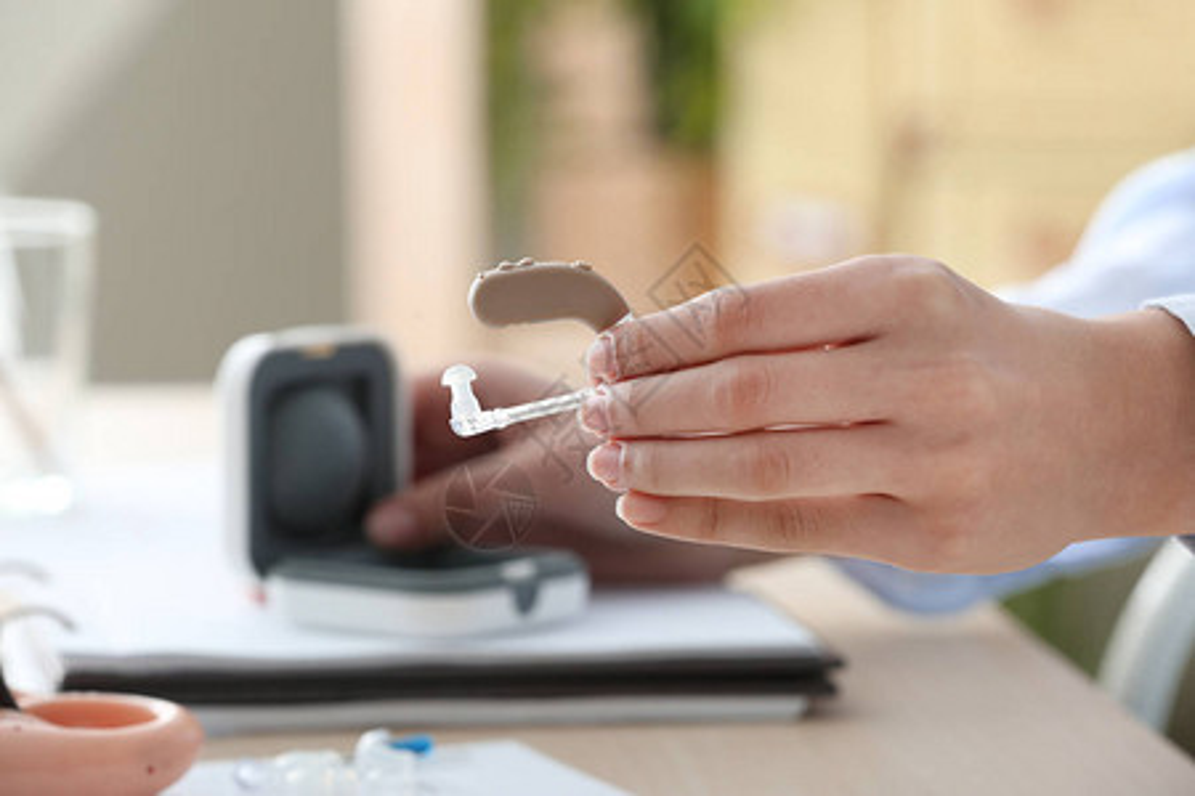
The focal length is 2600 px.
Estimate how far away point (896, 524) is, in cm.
61.1
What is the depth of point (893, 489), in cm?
60.4
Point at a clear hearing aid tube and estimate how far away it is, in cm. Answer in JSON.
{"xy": [500, 415], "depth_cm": 62.4}
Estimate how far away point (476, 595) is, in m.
0.804
